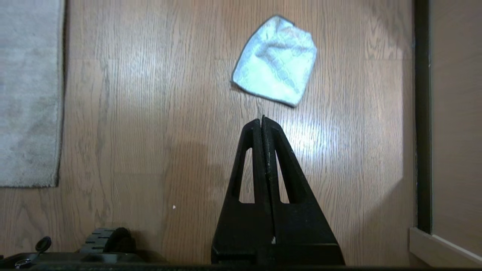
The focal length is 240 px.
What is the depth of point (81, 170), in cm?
62.1
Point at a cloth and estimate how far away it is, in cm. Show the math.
Pixel: (276, 60)
Endpoints: (262, 97), (293, 23)
Span in pixels = √((293 − 262)² + (97 − 23)²) = 80 px
True span ≈ 20.0 cm
Distance = focal length × true span ÷ span in pixels = 240 × 20.0 ÷ 80 = 60.0 cm
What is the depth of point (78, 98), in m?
0.63
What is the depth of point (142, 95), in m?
0.63
